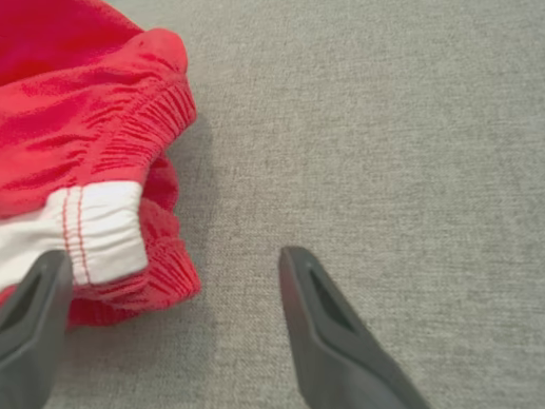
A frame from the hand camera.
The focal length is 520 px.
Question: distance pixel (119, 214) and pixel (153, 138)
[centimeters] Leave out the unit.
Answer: 3.9

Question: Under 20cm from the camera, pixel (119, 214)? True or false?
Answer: true

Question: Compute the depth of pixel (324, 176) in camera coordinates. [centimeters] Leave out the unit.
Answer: 19.9

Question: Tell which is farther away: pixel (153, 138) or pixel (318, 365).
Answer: pixel (153, 138)

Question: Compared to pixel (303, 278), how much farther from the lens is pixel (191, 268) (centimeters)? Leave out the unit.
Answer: 5.9

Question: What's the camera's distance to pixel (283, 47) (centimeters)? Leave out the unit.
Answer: 27.1

